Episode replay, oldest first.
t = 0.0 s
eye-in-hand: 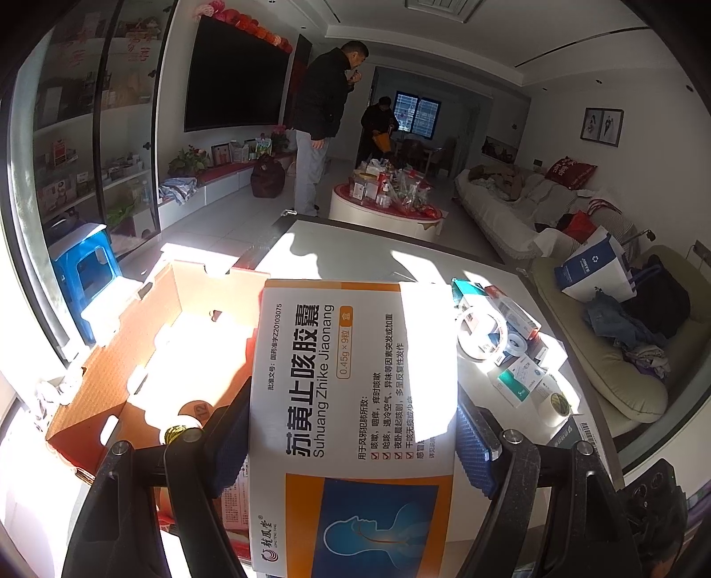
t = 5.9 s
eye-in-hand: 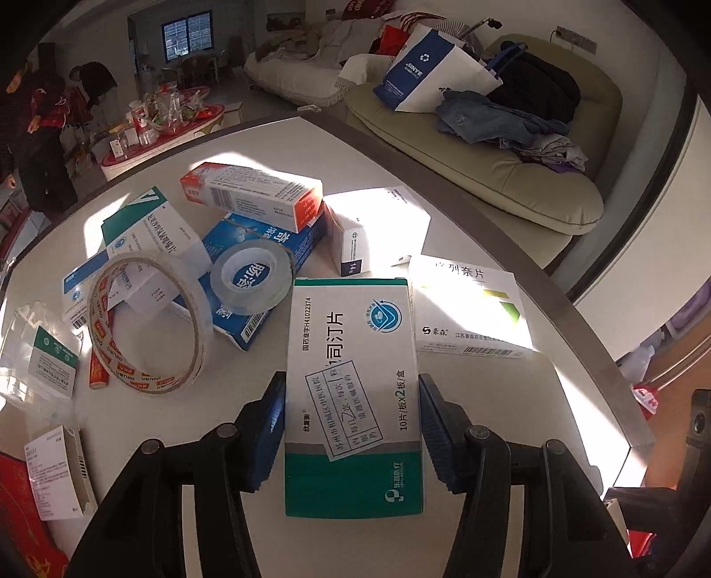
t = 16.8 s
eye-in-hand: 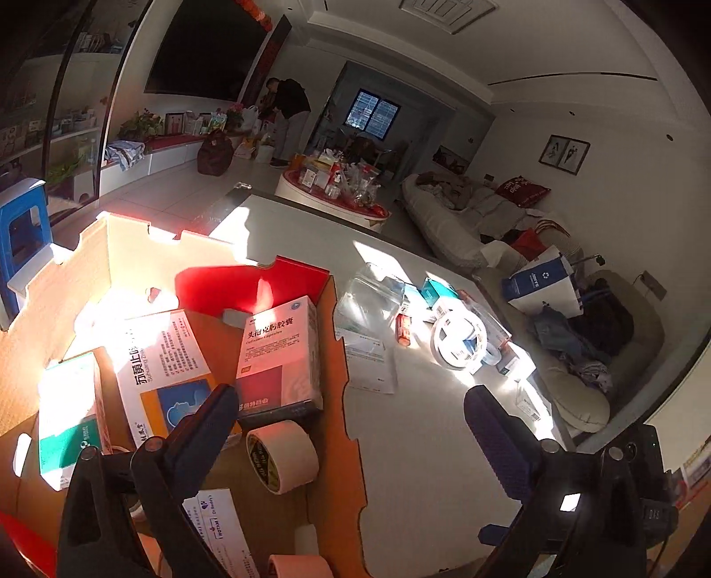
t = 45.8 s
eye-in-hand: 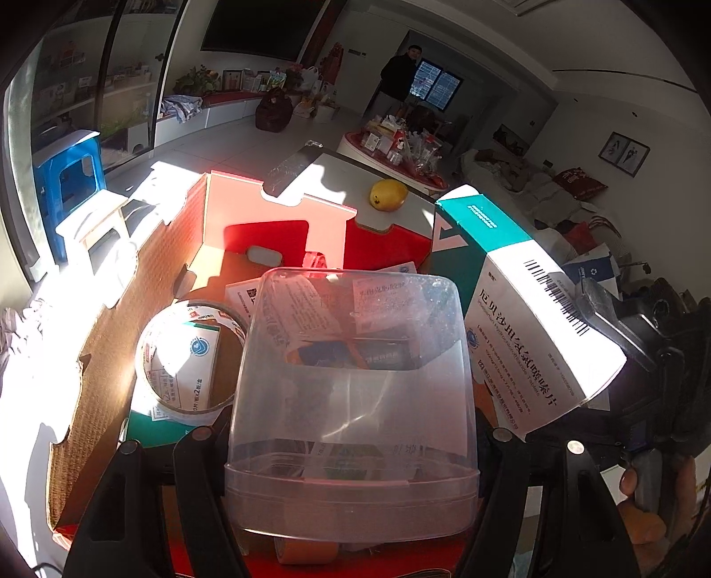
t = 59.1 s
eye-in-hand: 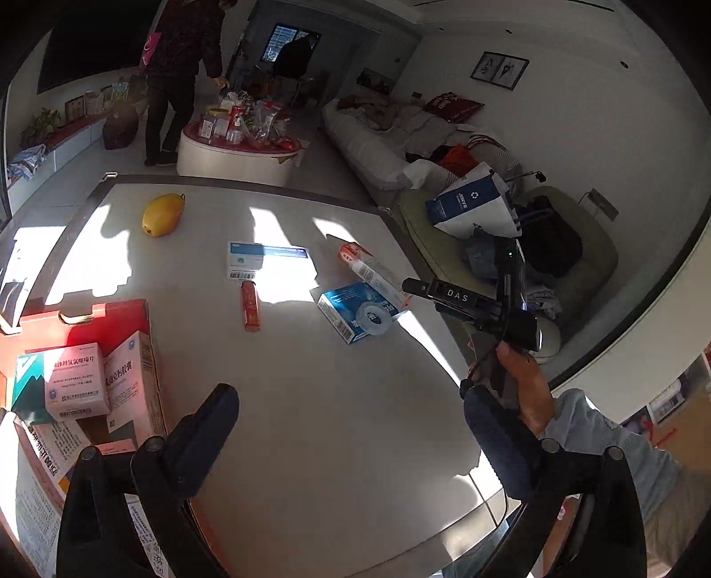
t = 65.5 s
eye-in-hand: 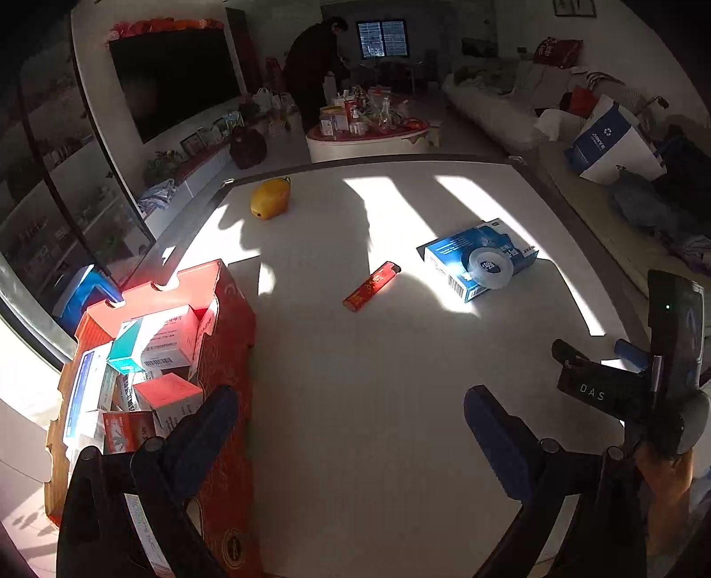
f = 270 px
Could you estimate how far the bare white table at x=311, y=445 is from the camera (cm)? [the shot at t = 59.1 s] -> Estimated at 25.2 cm.
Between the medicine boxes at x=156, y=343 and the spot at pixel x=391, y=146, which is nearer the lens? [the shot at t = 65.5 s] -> The medicine boxes at x=156, y=343 is the nearer one.
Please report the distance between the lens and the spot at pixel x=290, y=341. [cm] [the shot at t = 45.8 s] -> About 8.6 cm.
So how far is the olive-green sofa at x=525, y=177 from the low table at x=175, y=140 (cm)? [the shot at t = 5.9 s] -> Somewhere around 130.9 cm.
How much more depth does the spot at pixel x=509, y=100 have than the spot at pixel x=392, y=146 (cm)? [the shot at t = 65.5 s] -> Depth difference is 36.5 cm.
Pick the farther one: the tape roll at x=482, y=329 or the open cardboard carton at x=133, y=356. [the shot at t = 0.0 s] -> The tape roll sits farther back.
